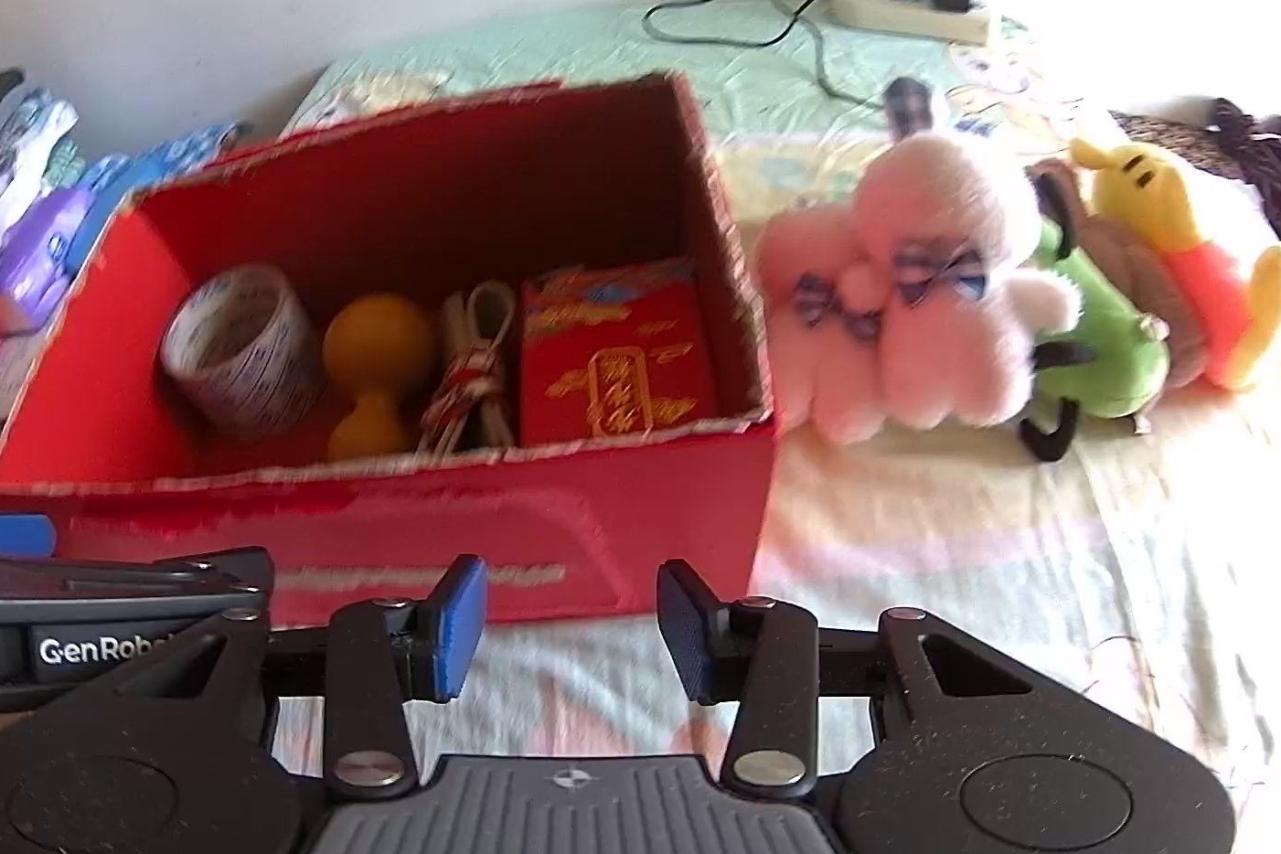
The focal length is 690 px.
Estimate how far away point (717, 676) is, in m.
0.092
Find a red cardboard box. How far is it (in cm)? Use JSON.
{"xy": [433, 199], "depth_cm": 32.0}
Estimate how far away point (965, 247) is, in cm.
22.7
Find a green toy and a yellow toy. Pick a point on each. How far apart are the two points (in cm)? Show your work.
Green toy: at (1109, 365), depth ≈ 22.6 cm
Yellow toy: at (378, 340), depth ≈ 30.8 cm
Offset across the image ≈ 32.0 cm
Depth offset = 30.8 − 22.6 = 8.2 cm
Distance = √(offset across the image² + depth offset²) = √(32.0² + 8.2²) = 33.0 cm
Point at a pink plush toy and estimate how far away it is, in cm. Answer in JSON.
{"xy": [825, 294], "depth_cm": 28.8}
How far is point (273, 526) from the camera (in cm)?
18.8
